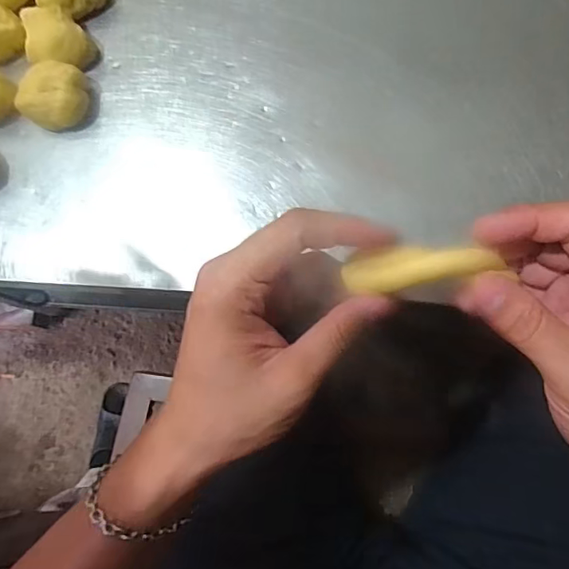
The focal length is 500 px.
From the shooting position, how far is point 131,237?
1.146 ft

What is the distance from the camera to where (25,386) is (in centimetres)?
114.4

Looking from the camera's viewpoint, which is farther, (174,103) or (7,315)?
(7,315)

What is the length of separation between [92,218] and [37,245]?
0.042 meters

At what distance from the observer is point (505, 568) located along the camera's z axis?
0.428m

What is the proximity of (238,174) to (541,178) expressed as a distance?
21.0cm

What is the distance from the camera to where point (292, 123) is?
0.355 meters

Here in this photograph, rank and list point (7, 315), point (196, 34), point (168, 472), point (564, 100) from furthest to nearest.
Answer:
point (7, 315) → point (196, 34) → point (564, 100) → point (168, 472)

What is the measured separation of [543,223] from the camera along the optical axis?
0.214 meters

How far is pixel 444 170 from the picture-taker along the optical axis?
1.108 feet

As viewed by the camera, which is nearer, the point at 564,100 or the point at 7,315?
the point at 564,100

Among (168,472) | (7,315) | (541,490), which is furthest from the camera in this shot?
(7,315)

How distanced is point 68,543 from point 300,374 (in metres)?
0.181

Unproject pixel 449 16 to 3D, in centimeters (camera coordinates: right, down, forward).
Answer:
(12.7, -20.3, 36.0)

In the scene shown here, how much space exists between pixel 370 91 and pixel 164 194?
16.5 centimetres

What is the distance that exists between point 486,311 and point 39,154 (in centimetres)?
31.9

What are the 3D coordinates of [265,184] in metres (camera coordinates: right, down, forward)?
(-0.011, -0.069, 0.346)

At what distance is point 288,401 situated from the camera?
0.774ft

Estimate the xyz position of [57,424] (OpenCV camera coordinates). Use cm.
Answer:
(-46.8, 29.4, 111.3)

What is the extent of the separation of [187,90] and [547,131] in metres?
0.262

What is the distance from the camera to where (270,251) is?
0.228m

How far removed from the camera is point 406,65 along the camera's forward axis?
0.359m
